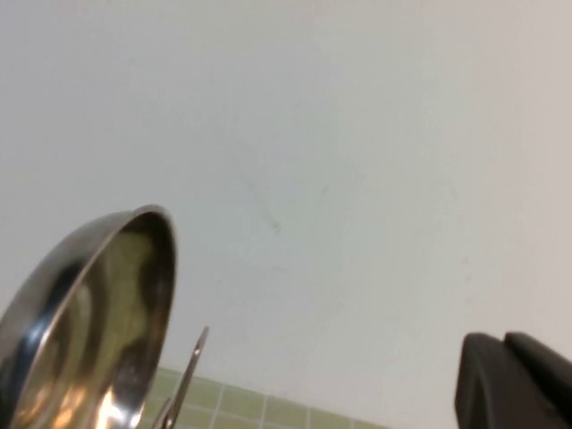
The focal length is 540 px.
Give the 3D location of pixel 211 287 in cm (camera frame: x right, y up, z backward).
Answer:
(-8.2, -6.9, -60.8)

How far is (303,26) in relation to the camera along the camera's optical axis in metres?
0.530

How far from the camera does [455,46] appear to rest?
52.9 centimetres

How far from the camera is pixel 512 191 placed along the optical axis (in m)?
0.564

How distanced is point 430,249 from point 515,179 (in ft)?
0.365

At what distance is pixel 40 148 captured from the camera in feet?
1.903

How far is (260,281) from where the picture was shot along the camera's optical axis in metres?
0.604

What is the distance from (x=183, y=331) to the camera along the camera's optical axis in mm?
622

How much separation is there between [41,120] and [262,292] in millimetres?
297

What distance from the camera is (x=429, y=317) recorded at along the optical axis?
0.606m

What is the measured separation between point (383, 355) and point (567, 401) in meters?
0.547

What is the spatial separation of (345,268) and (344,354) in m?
0.102

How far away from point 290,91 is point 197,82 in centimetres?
9.5

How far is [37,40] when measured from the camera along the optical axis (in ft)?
1.811

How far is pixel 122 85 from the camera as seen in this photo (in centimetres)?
55.9

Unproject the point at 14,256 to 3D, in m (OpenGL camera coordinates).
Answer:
(-0.303, -0.033, -0.615)

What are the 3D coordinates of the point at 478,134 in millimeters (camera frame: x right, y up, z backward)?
(196, 93, -551)

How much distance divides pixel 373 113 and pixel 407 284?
0.626 feet
